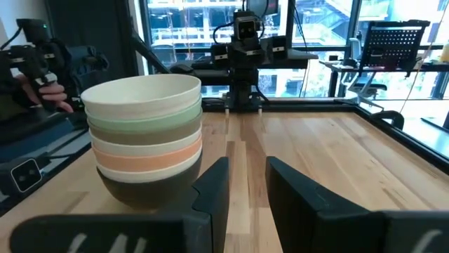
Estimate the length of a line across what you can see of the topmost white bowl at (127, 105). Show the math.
True size ≈ 13.1 cm
Edges: (84, 103), (200, 91)
Size in the image = √((200 - 84)² + (103 - 91)²) = 117 px
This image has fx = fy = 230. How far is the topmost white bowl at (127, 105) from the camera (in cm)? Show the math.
Distance from the camera = focal length × true size / size in the image = 230 × 13.1 / 117 = 25.8 cm
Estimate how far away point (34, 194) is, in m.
0.375
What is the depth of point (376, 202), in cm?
34.9
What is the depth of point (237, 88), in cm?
74.3
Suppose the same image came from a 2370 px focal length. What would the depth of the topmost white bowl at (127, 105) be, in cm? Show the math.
Distance from the camera = focal length × true size / size in the image = 2370 × 13.1 / 117 = 265.4 cm
